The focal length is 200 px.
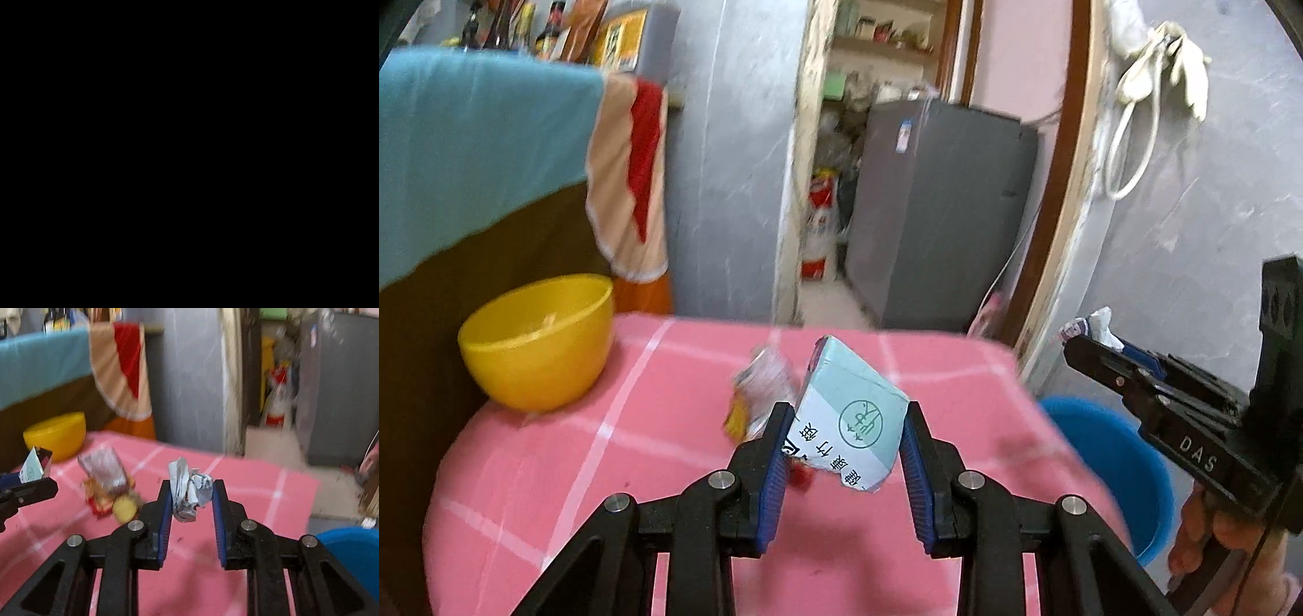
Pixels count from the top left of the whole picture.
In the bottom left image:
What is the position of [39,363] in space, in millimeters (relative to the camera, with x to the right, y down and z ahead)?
(-280, -170, 261)

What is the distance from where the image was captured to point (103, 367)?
0.415m

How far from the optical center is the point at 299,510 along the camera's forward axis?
0.686ft

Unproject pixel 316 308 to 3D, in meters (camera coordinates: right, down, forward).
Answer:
(1.098, -1.252, 1.074)

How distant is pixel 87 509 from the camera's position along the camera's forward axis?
0.763 feet

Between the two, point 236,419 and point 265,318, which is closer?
point 236,419

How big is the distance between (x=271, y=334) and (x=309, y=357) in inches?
22.07

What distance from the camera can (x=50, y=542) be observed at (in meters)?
0.180

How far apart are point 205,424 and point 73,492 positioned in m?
0.539

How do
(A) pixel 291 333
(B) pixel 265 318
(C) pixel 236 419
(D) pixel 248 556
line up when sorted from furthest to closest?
(B) pixel 265 318
(A) pixel 291 333
(C) pixel 236 419
(D) pixel 248 556

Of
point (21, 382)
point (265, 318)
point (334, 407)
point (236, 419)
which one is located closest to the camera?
point (21, 382)

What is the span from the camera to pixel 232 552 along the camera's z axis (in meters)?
0.070

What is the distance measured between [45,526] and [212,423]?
60.6cm

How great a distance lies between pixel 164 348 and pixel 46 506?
0.599 metres

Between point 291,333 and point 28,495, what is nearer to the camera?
point 28,495

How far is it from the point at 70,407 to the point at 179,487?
1.339ft

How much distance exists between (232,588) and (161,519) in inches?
3.91

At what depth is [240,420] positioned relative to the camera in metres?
0.691

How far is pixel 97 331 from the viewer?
0.345m

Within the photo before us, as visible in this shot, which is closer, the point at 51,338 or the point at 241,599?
the point at 241,599

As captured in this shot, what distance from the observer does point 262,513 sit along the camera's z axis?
197 mm

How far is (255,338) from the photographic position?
1.105 meters

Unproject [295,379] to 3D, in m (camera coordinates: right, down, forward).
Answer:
(0.781, -0.580, 1.240)
